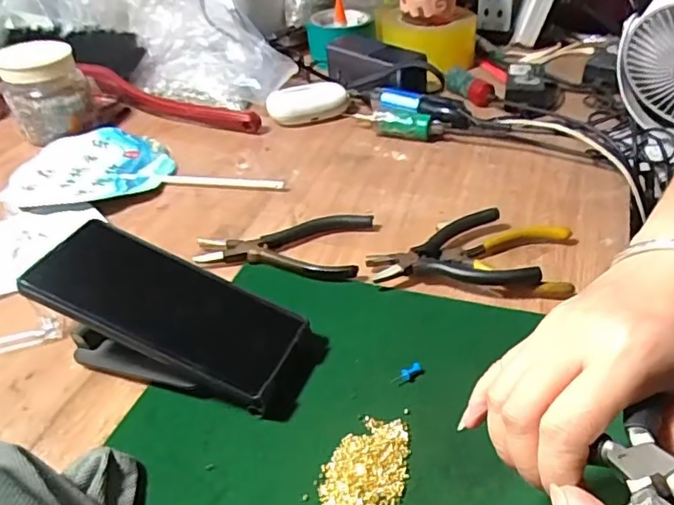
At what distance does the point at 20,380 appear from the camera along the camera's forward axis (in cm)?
40.2

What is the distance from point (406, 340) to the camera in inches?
15.42

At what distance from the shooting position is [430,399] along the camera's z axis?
34.6 cm

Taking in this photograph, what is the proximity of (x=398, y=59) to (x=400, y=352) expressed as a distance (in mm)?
416

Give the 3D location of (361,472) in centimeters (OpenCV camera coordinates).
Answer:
(1.4, 12.5, 30.6)

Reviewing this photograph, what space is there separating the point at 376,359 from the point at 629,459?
0.736 feet

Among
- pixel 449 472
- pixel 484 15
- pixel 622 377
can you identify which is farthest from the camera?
pixel 484 15

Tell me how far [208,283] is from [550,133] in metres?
0.390

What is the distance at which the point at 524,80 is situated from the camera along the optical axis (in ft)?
2.198

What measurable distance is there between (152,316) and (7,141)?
0.453 m

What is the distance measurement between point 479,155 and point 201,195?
28.4 centimetres

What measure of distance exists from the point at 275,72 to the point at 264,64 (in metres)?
0.015

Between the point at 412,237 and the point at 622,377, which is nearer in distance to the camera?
the point at 622,377

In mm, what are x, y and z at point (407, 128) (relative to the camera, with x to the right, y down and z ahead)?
(79, -128, 620)

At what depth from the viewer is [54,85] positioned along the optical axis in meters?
0.656

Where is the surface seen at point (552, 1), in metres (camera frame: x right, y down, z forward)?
(0.292, -0.331, 0.781)

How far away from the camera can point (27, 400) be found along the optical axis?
0.388m

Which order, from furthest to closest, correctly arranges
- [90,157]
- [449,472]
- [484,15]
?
[484,15] → [90,157] → [449,472]

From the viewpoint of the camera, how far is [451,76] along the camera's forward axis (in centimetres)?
70.0

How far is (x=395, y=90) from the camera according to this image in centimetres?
66.3

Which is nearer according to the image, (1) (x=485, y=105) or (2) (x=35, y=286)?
(2) (x=35, y=286)

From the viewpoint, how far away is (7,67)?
652 millimetres

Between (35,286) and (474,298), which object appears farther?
(474,298)
